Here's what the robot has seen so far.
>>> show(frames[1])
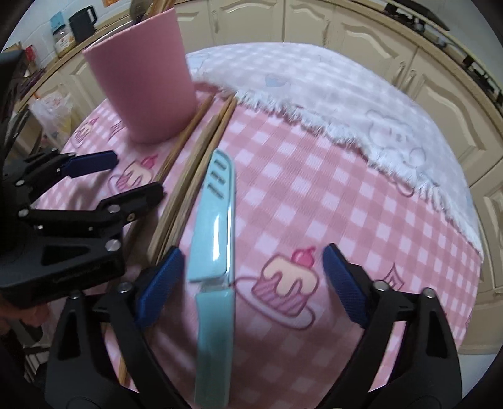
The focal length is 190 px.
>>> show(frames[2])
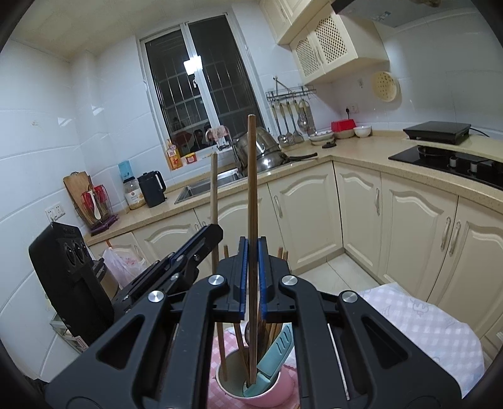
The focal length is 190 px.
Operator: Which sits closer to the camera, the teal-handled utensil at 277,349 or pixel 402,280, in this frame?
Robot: The teal-handled utensil at 277,349.
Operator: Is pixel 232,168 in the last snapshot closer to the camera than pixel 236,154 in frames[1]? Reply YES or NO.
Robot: NO.
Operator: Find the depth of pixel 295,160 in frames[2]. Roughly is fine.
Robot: Around 115 cm.
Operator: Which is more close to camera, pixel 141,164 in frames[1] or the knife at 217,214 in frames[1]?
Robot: The knife at 217,214 in frames[1].
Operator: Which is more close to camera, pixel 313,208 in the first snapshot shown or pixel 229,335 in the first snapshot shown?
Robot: Pixel 229,335 in the first snapshot shown.
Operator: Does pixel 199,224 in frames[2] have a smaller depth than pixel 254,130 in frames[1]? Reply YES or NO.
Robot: NO.
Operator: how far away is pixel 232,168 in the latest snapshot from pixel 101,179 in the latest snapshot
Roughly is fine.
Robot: Around 109 cm.
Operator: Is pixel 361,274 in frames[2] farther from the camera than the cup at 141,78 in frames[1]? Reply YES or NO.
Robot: YES.
